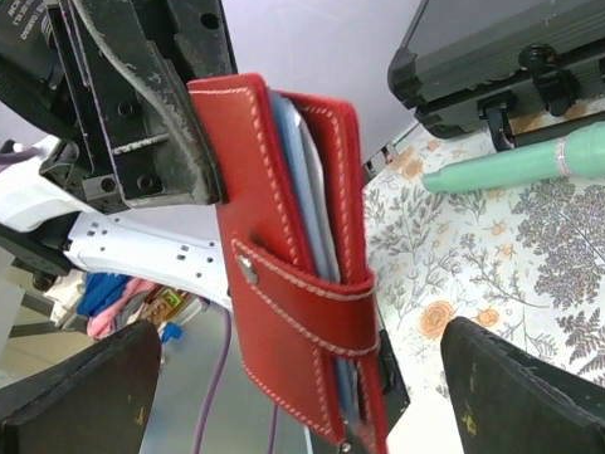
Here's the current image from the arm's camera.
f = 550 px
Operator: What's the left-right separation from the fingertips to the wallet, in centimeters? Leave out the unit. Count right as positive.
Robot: 0.1
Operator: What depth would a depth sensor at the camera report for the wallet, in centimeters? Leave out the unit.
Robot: 14.5
